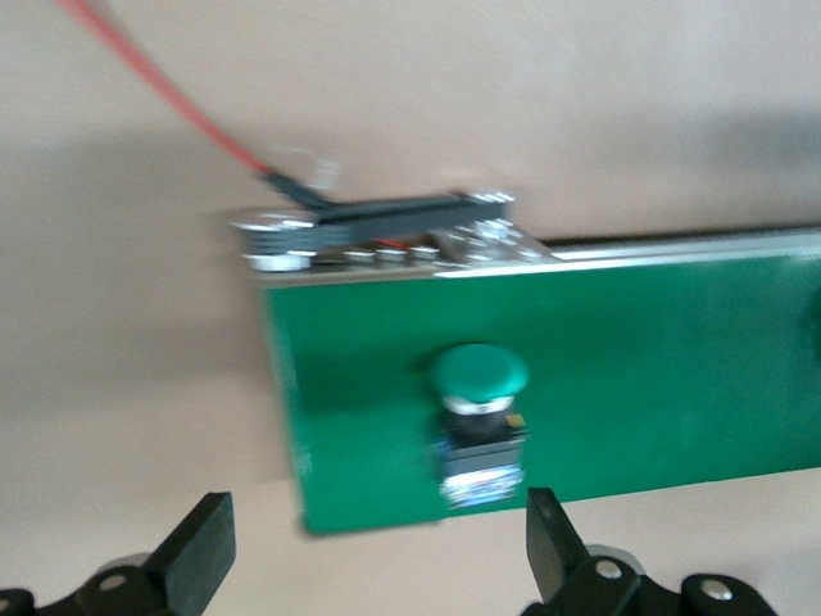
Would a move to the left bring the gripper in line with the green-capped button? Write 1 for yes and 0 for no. 0
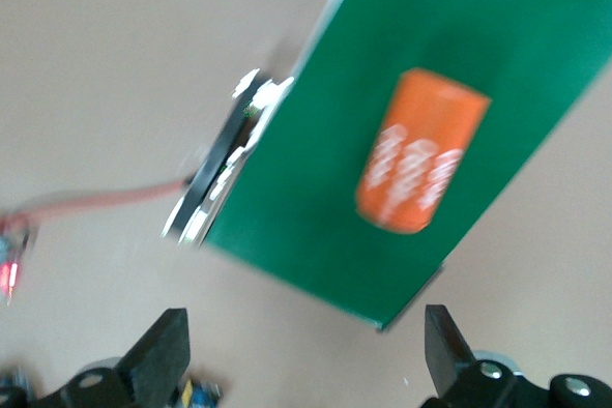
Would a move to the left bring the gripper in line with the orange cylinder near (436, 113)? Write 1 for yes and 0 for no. 0
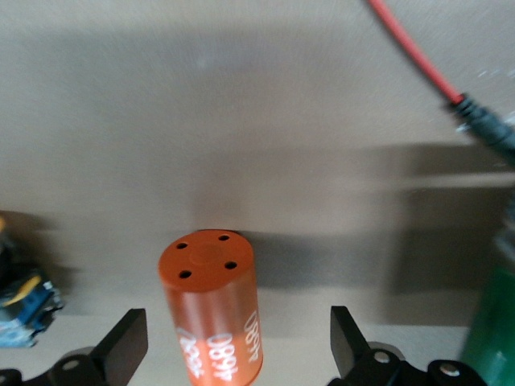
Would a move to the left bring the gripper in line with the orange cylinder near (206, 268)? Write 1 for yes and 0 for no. 1
